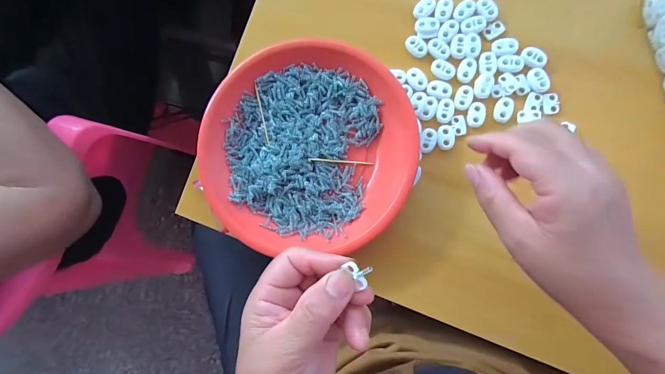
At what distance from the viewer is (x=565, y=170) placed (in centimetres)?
17.9

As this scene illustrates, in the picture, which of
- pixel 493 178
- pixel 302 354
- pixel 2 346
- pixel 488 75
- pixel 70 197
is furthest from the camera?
pixel 2 346

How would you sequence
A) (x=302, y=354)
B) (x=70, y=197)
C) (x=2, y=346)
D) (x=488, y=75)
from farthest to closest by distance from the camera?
(x=2, y=346)
(x=70, y=197)
(x=488, y=75)
(x=302, y=354)

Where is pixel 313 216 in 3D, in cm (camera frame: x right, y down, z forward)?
(-1.8, 2.7, 29.9)

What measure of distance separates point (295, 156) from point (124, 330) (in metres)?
0.931

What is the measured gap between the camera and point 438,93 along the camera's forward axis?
298mm

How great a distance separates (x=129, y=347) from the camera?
3.024 feet

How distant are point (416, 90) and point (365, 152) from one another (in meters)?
0.074

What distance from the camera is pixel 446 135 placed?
294 millimetres

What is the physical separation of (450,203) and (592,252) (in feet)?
0.414

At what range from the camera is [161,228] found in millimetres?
918

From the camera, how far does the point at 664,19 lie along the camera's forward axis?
0.846ft

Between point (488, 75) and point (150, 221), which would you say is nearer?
point (488, 75)

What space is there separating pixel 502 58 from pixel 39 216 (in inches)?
18.39

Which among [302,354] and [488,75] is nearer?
[302,354]

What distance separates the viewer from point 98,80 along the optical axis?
0.531 m

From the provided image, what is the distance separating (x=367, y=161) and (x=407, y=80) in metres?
0.084

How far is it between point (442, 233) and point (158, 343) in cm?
93.4

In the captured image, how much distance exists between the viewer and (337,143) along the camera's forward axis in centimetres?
30.2

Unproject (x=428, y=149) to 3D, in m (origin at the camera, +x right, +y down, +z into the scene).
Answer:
(0.087, -0.034, 0.297)

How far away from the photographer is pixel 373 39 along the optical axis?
0.396 m

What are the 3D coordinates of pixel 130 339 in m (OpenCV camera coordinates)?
(-0.570, 0.429, 0.919)

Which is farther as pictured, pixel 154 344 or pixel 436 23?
pixel 154 344
